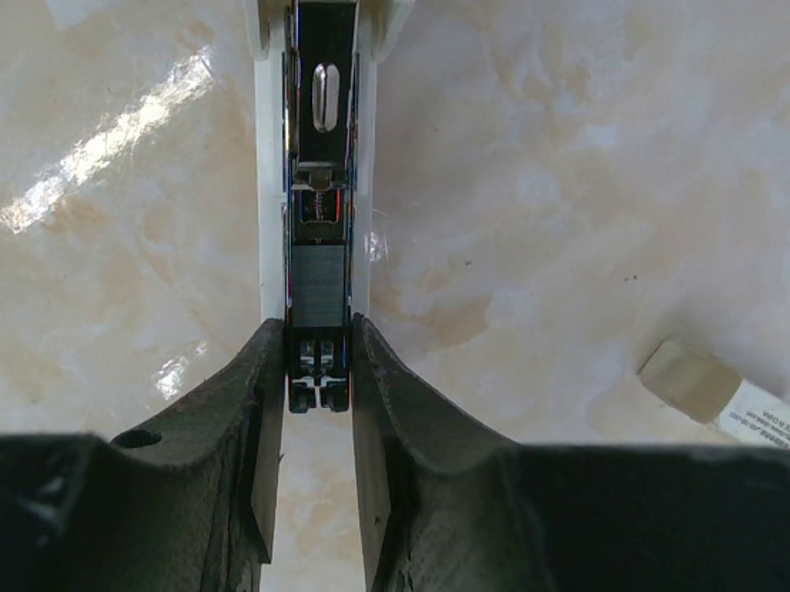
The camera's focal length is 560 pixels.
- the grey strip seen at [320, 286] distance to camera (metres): 0.133
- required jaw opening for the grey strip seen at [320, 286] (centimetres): 1.3
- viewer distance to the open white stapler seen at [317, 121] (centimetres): 11.3
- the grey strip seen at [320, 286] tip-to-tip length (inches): 0.8
